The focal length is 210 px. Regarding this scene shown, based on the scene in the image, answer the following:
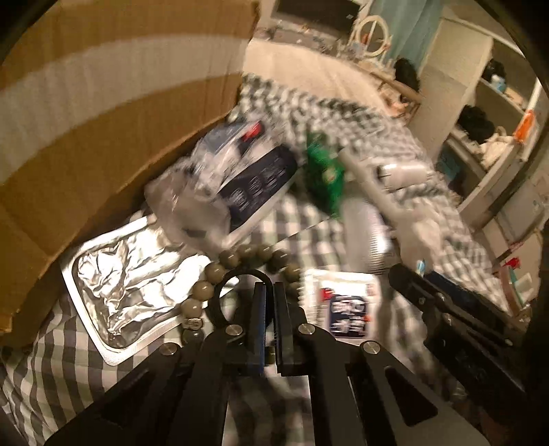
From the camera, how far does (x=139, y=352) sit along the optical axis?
0.267 feet

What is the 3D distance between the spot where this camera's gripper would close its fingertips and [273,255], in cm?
2.3

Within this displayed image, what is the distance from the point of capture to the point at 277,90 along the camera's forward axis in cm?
26.4

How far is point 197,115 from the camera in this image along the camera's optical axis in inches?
4.88

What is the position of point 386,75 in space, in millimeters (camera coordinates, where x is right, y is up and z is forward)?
(1161, 1543, 1351)

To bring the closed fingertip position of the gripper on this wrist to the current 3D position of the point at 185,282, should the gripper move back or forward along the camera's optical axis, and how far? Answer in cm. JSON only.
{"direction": "back", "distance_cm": 2.3}

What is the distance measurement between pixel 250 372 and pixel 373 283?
116mm

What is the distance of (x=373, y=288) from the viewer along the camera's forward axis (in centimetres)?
13.8

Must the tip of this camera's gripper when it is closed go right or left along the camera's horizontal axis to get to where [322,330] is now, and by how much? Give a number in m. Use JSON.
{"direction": "right", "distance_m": 0.023}

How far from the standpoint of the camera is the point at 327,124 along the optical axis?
25.9 cm

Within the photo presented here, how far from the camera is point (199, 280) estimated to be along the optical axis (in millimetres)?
111

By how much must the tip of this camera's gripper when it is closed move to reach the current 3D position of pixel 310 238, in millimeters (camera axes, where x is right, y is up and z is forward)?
(32, 32, 22)

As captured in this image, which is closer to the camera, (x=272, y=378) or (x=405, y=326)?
(x=272, y=378)

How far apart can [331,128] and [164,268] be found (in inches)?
10.44

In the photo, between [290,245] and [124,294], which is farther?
[290,245]

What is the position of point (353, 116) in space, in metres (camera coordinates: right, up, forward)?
(0.136, 0.186, 0.273)

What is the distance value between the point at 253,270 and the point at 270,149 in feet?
0.326

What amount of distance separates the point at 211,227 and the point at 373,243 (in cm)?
13.0

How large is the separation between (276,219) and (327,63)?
1.380 ft

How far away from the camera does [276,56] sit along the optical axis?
0.317 metres

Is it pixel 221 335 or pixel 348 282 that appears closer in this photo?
pixel 221 335

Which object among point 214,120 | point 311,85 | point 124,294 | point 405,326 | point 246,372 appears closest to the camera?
point 246,372

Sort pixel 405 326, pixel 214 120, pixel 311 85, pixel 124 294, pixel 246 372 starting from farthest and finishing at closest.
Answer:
1. pixel 311 85
2. pixel 214 120
3. pixel 405 326
4. pixel 124 294
5. pixel 246 372

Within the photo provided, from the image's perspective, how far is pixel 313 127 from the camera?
245mm

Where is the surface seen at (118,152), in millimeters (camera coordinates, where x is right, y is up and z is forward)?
(-73, 41, 79)

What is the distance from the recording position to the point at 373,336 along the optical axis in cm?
11.9

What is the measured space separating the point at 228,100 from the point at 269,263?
0.134 metres
